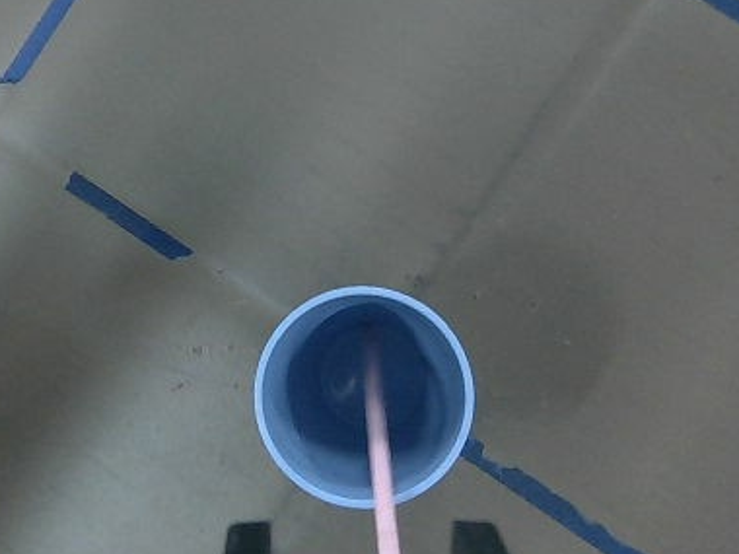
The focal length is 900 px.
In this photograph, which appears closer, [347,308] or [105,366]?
[347,308]

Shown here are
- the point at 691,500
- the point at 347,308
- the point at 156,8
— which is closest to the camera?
the point at 347,308

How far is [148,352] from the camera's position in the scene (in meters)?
0.436

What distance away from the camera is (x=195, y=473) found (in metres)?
0.431

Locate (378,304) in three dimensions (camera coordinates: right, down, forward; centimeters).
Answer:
(0.3, 1.1, 37.8)

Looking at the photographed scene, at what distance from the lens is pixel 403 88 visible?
0.434 m

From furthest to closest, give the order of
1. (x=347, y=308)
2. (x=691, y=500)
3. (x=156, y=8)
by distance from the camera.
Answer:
(x=156, y=8) → (x=691, y=500) → (x=347, y=308)

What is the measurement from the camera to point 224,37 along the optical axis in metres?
0.441

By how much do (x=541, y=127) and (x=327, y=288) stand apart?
127 mm

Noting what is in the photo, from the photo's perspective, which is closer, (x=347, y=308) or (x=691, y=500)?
(x=347, y=308)

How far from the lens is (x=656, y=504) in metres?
0.418

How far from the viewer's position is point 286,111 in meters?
0.437

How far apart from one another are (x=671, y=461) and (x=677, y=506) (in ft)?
0.065

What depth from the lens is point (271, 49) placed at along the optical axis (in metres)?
0.439

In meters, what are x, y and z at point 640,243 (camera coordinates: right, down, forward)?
(0.124, -0.015, 0.424)

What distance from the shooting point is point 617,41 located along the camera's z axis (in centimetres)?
42.9

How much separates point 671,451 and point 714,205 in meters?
0.114

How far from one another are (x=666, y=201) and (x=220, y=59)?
223 mm

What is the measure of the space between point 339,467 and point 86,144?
20.9 cm

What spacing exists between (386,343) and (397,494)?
4.42 inches

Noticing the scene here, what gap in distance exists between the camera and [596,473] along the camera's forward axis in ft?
1.378

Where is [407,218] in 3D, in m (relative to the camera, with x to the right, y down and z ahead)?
(0.018, -0.028, 0.431)
